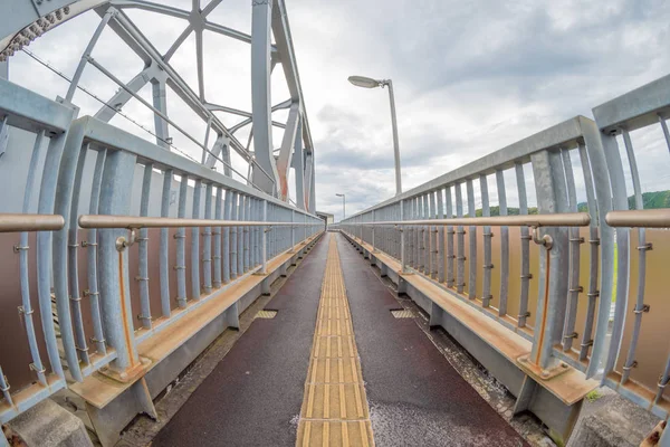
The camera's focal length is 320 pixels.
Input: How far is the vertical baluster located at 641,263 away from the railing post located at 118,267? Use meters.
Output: 2.01 metres
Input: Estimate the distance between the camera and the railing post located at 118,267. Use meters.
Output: 1.41 metres
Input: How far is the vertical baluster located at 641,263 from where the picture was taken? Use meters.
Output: 1.09 metres
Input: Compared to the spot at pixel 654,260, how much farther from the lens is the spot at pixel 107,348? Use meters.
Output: 0.30 metres
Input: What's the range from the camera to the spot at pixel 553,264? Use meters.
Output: 1.35 metres
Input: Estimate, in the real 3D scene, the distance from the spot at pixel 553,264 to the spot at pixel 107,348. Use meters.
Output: 1.93 metres
